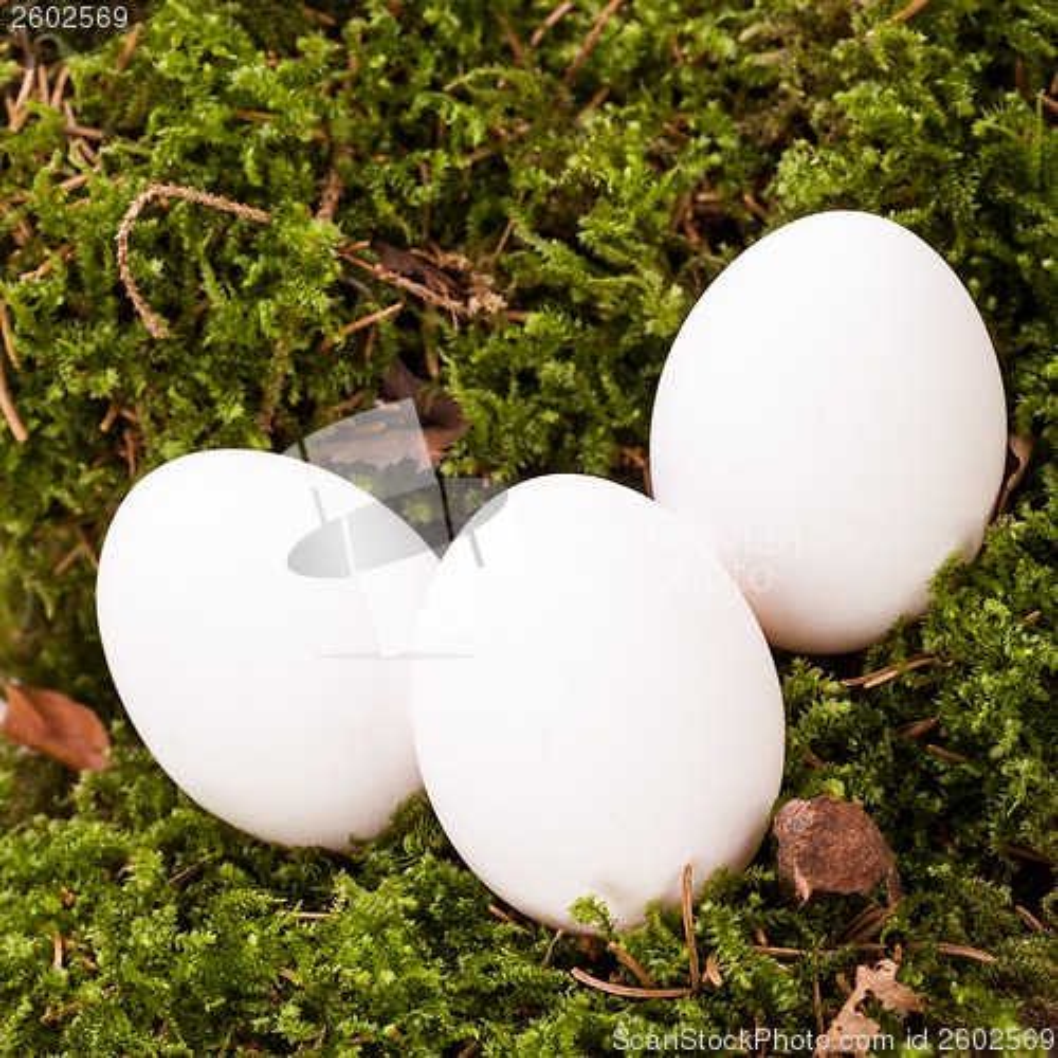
> From the camera, how far is the white egg at (591, 701)?
Approx. 8.6 inches.
> For my lab report, what is the width of the white egg at (591, 701)?
Approx. 1.7 inches.
> Tell me how wide the small brown stone at (830, 851) is.
Approx. 0.6 inches.
> Say the depth of the small brown stone at (830, 851).
Approx. 8.8 inches.
